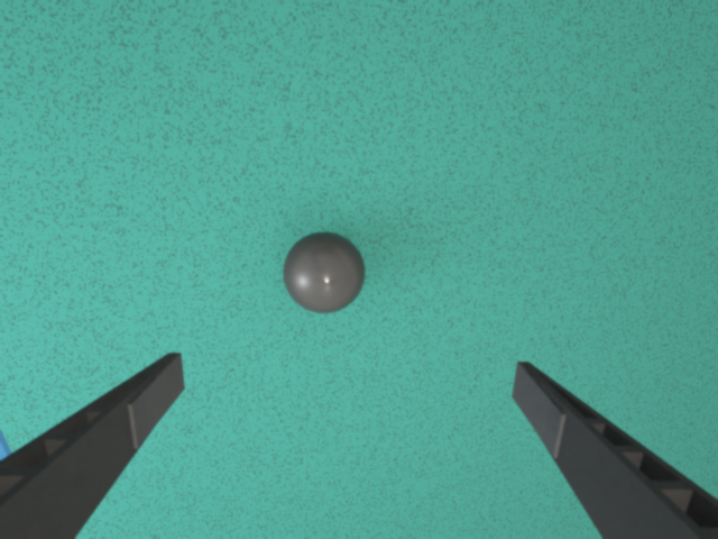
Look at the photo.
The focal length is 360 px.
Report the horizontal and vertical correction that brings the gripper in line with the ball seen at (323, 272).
left 1.5 centimetres, up 1.0 centimetres
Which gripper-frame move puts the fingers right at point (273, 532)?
left 6.1 centimetres, down 20.4 centimetres, forward 11.8 centimetres
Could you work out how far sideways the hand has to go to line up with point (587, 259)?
right 16.8 centimetres
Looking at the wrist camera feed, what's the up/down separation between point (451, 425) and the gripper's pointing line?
down 12.7 centimetres
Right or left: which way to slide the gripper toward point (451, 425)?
right
